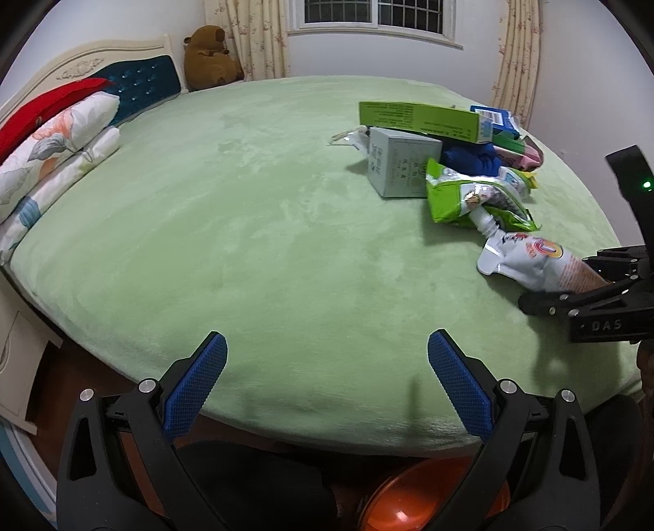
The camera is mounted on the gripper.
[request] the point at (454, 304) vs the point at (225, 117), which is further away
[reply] point at (225, 117)
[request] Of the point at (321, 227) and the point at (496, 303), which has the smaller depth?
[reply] point at (496, 303)
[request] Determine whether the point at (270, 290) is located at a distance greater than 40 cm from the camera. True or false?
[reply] False
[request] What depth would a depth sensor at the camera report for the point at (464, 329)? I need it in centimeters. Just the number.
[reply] 13.9
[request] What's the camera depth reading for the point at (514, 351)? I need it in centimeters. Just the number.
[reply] 12.5
